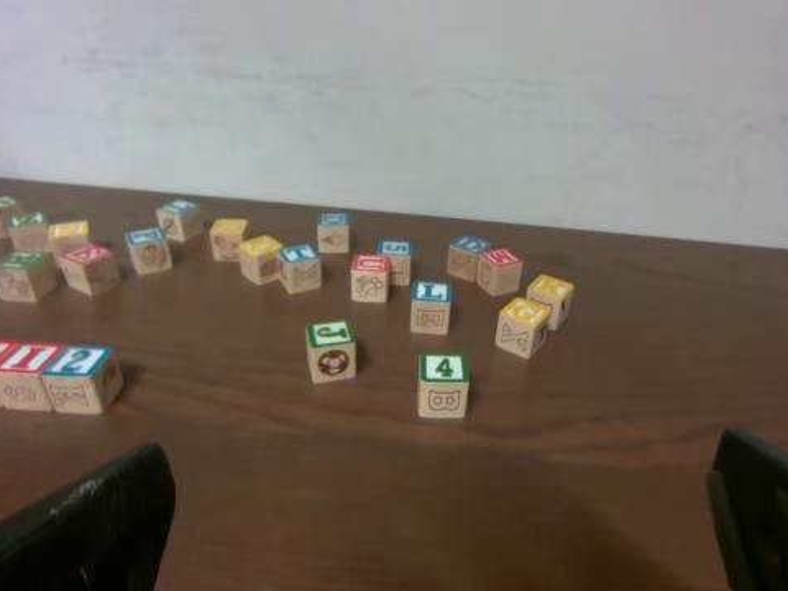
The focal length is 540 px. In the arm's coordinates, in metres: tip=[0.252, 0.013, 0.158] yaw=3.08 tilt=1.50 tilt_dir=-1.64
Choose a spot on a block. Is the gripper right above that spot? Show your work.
Block: pixel (329, 335)
Going straight down, the gripper lands: below the picture
Gap right in the picture ≈ -0.066 m
Gap up in the picture ≈ 0.234 m
Picture right, in the arm's axes = (cos(yaw), sin(yaw)) = (cos(3.08), sin(3.08)) = (-0.998, 0.062)
Picture up, in the arm's axes = (-sin(yaw), cos(yaw)) = (-0.062, -0.998)
Move = gap right · picture right + gap up · picture up = -0.066 · (-0.998, 0.062) + 0.234 · (-0.062, -0.998) = (0.051, -0.238) m
New position = tip + move = (0.252, 0.013) + (0.051, -0.238) = (0.303, -0.225) m
Distance to move = √(0.051² + (-0.238)²) = 0.243 m
Lined up (within 0.02 m)? 0.243 ≥ 0.02, so no
